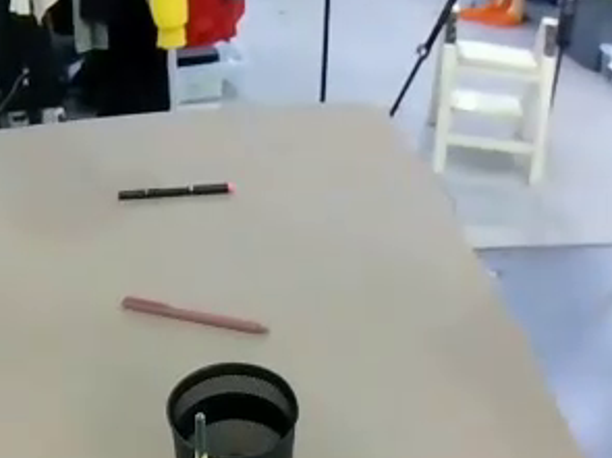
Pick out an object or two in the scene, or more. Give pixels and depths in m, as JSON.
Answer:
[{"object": "reddish-pink pen", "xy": [191, 318], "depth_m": 0.681}]

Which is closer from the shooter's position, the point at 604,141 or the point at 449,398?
the point at 449,398

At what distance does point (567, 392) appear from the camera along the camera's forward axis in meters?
1.99

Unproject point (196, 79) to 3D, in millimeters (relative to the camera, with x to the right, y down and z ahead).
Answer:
(-451, -640, 3143)

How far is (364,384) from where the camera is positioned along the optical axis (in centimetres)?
62.2

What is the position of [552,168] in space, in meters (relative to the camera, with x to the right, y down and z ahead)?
(1.047, -0.274, 3.092)

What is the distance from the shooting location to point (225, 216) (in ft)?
2.73

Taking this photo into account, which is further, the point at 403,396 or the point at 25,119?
the point at 25,119

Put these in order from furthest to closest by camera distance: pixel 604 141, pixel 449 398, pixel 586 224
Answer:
pixel 604 141 → pixel 586 224 → pixel 449 398

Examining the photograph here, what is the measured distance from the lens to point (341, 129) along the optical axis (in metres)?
1.03

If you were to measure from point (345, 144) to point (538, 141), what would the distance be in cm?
216.2

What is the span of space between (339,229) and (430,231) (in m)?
0.10

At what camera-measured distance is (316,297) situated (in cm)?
72.0

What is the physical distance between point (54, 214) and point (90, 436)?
34.6cm

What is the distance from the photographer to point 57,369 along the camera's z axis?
61.9cm

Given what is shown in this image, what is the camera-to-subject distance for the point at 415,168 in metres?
0.94

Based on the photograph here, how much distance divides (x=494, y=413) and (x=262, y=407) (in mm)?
215

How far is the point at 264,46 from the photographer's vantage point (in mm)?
3998
